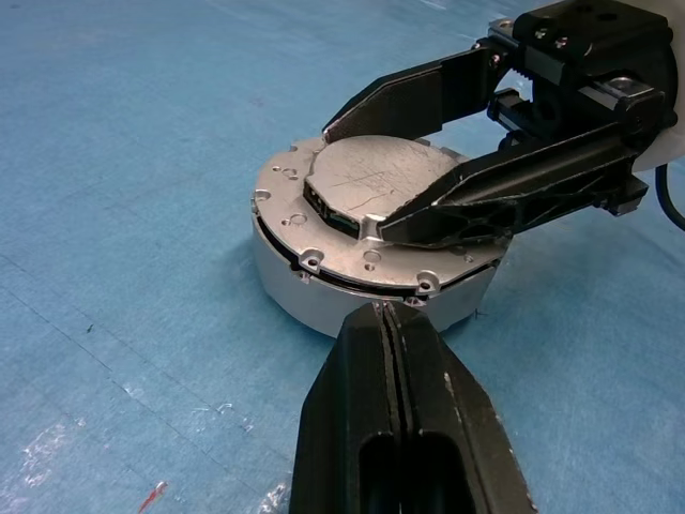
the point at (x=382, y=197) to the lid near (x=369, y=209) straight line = 0.3in
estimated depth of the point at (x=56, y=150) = 7.8in
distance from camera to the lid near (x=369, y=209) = 5.1in
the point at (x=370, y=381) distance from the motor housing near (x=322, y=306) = 2.6in
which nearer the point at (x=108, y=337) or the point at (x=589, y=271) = The point at (x=108, y=337)
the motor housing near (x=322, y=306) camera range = 5.2in
